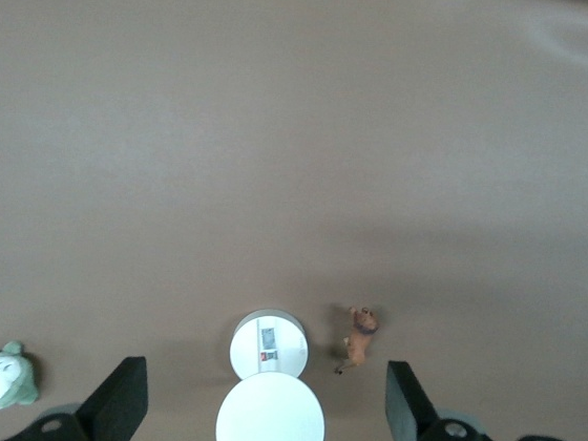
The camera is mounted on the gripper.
Estimate the camera's range to the lion @ (x=358, y=336).
=> 60.8 cm
From the camera, how far is pixel (x=39, y=329)?
=> 62.9 cm
distance from camera to pixel (x=433, y=114)?
=> 62.9 cm
Based on this photo, what's the distance between pixel (x=209, y=378) and the lion @ (x=358, y=336)?
=> 25.1 cm
